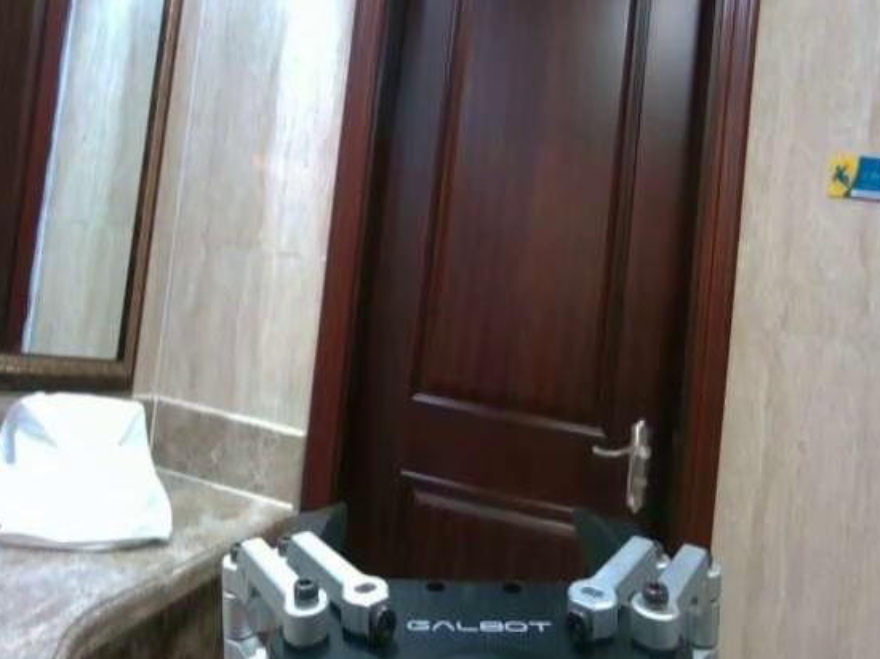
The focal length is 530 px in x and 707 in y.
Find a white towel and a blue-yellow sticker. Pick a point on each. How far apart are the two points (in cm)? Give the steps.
White towel: pixel (74, 483), depth ~ 73.8 cm
Blue-yellow sticker: pixel (856, 176), depth ~ 95.7 cm
Offset across the image ~ 133.9 cm
Depth offset = 95.7 - 73.8 = 21.9 cm
Straight-line distance = sqrt(offset across the image**2 + depth offset**2) = sqrt(133.9**2 + 21.9**2) = 135.7 cm
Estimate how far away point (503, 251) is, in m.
1.13
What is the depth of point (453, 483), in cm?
111.1
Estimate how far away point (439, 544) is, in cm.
110.6
